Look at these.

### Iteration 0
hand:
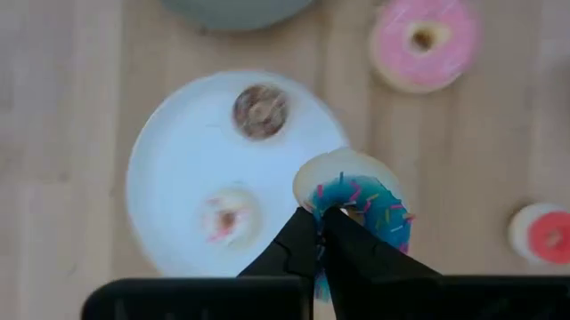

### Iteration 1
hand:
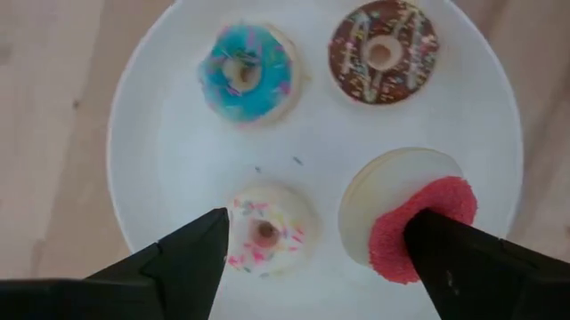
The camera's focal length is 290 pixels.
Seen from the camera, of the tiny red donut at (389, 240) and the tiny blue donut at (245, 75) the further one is the tiny blue donut.
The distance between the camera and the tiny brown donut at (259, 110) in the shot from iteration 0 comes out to 10.0 inches.
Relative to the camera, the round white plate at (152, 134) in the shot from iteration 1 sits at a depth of 6.1 inches.
